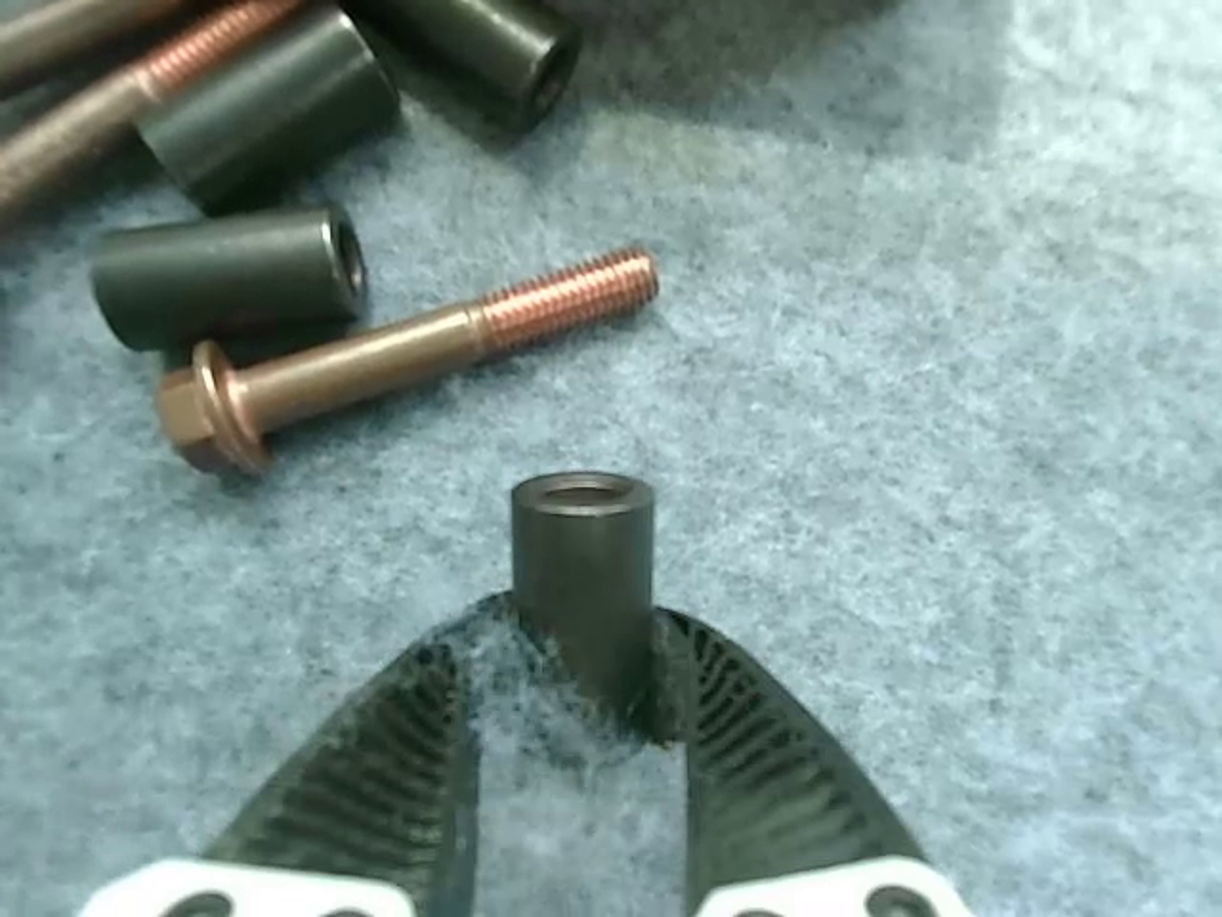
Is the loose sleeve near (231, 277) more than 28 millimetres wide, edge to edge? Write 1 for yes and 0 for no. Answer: 0
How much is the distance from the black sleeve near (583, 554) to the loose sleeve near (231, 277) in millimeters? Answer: approximately 66 millimetres
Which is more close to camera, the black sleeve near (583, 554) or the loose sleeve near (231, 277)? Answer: the black sleeve
